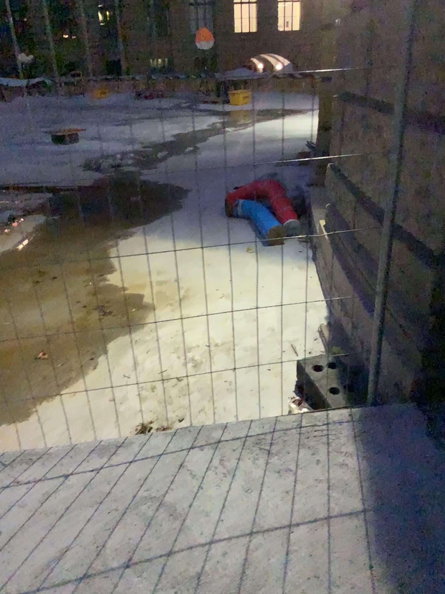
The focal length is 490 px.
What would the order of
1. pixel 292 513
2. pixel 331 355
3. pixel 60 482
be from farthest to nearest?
pixel 331 355 → pixel 60 482 → pixel 292 513

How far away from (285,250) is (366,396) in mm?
2319

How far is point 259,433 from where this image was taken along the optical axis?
2.04 meters

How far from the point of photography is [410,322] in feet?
7.42

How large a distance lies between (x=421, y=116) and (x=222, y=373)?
163 centimetres

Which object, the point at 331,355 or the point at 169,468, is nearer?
the point at 169,468

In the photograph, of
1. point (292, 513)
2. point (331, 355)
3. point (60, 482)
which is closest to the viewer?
point (292, 513)

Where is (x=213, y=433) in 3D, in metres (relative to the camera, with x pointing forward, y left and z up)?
(2.06, 0.03, -0.60)

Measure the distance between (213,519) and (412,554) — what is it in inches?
25.0

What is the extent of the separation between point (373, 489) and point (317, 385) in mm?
726

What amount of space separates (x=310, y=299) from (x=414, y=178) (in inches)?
68.2

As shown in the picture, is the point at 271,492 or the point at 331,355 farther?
the point at 331,355

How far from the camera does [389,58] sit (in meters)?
2.32

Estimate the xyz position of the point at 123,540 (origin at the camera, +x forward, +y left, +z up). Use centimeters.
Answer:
(163, 33, -83)

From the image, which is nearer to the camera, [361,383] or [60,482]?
[60,482]

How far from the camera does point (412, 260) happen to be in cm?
224

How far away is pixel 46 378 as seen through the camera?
3.01 meters

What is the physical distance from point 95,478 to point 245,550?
65 centimetres

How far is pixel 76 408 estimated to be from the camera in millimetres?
2553

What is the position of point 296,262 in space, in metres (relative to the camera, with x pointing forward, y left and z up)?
(4.41, -0.67, 0.25)

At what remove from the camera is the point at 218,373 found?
2760 mm

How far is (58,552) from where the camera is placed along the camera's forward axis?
161 centimetres

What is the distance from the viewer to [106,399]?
2621 mm
